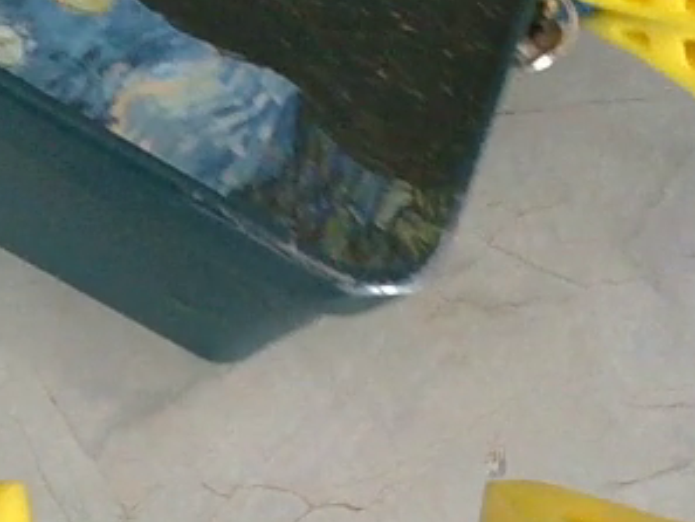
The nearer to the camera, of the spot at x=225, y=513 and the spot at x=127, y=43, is the spot at x=127, y=43.
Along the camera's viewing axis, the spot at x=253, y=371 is 20.3 cm out.
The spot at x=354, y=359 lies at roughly 21.5 cm from the camera.
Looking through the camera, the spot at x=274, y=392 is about 20.4 cm away.
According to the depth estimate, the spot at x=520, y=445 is 22.8 cm from the camera.
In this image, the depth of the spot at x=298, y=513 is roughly 19.9 cm.
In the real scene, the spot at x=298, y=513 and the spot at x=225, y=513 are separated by 1.6 cm, point to point.
